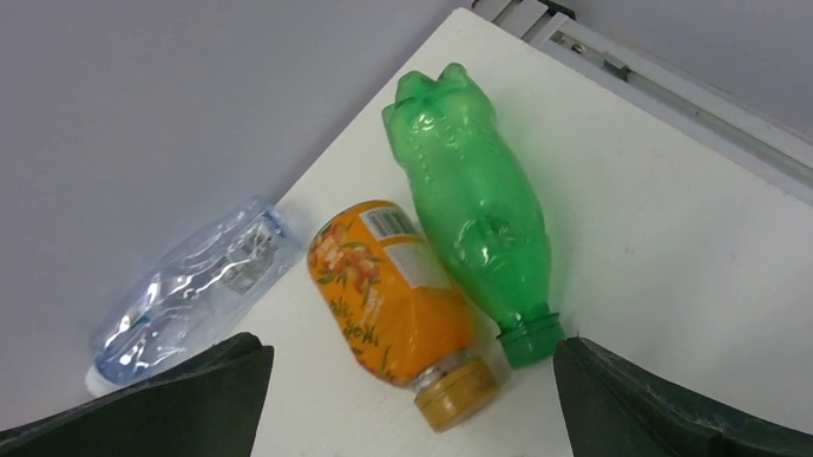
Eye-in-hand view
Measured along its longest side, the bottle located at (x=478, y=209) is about 0.17 metres.
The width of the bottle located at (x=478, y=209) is 0.06 metres.
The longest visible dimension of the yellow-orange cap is 0.04 metres.
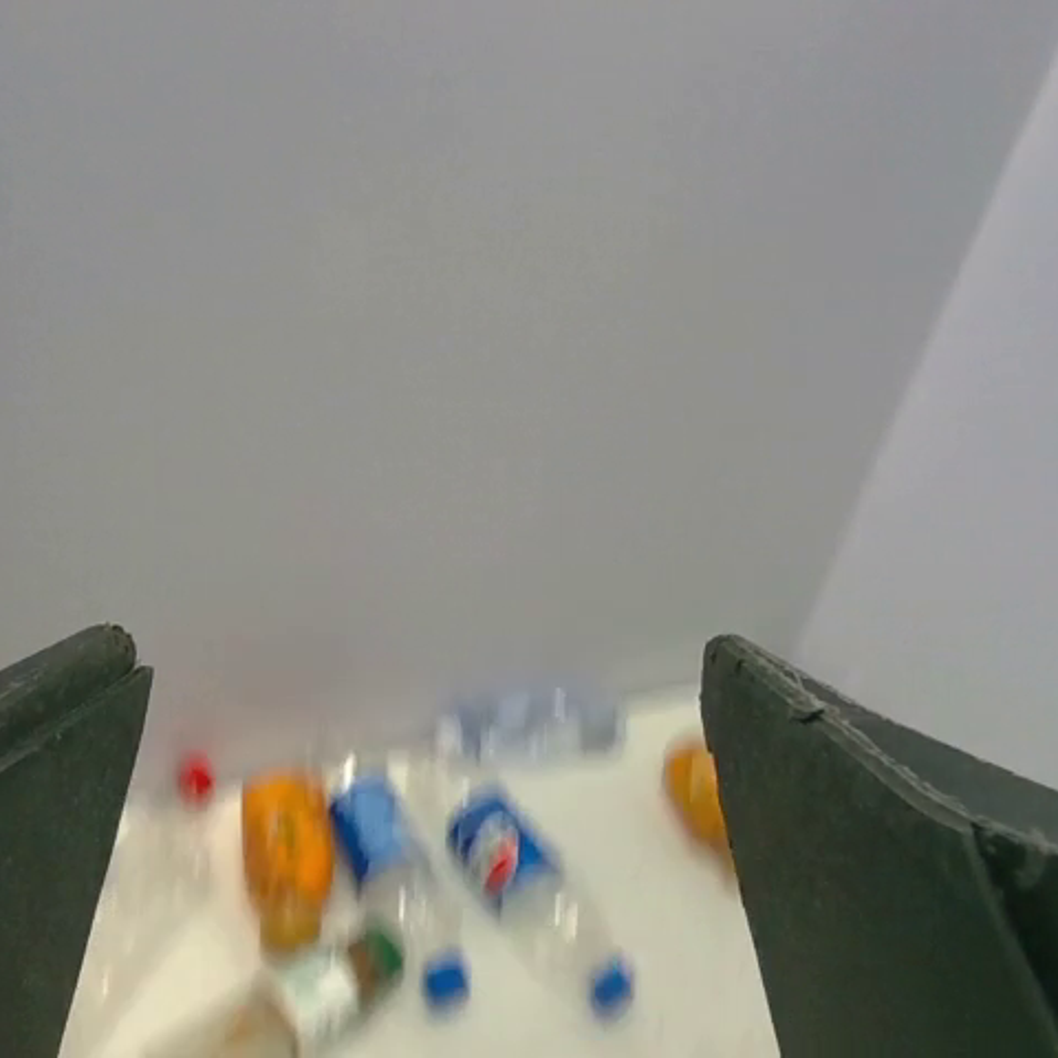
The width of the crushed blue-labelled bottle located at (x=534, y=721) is 0.07 metres.
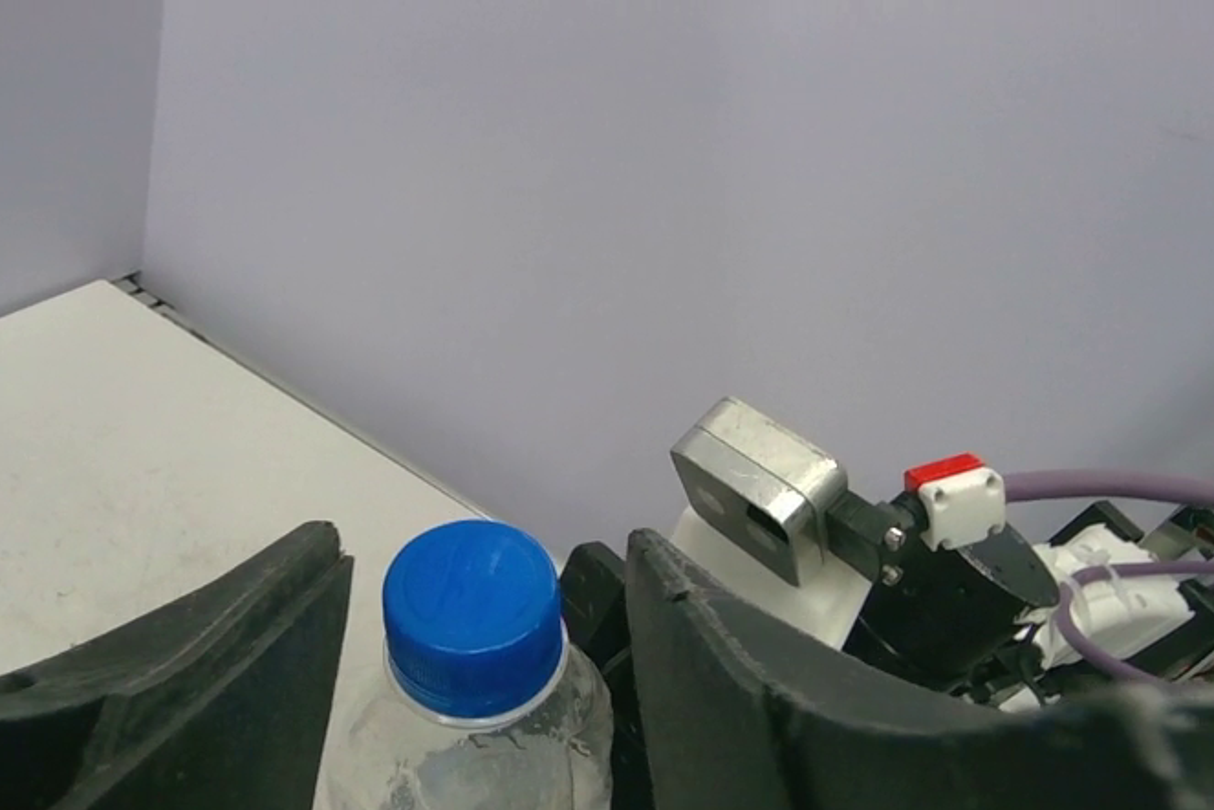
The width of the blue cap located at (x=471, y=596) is 0.03 metres.
